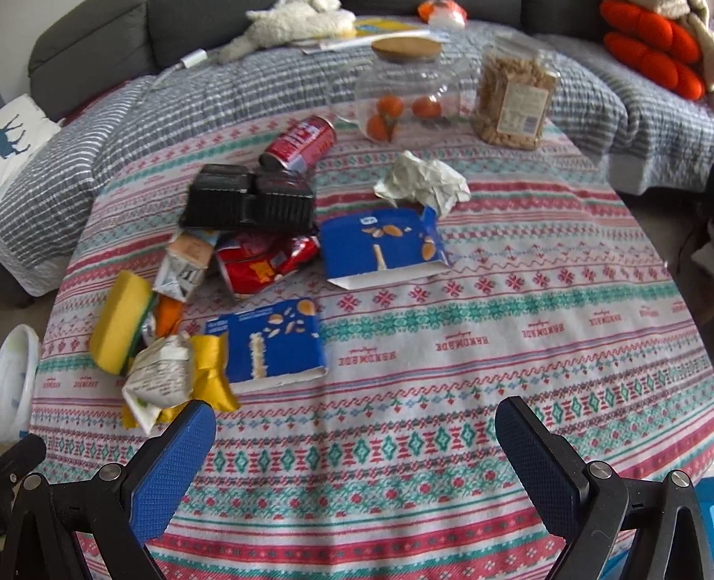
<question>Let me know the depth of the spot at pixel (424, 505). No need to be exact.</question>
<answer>16 centimeters</answer>
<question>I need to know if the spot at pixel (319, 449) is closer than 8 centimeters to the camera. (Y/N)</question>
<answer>N</answer>
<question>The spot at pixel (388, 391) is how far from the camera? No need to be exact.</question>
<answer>20 centimeters</answer>
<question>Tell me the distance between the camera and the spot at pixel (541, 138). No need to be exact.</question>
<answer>35 centimeters</answer>
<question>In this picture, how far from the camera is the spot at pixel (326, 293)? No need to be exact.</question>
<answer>25 centimeters</answer>
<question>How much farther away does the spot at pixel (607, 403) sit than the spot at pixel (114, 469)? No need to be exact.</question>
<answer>12 centimeters</answer>
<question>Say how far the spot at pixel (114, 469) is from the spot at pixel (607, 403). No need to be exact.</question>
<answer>29 centimeters</answer>
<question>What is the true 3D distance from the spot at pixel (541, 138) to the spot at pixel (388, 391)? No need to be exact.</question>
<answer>41 centimeters</answer>
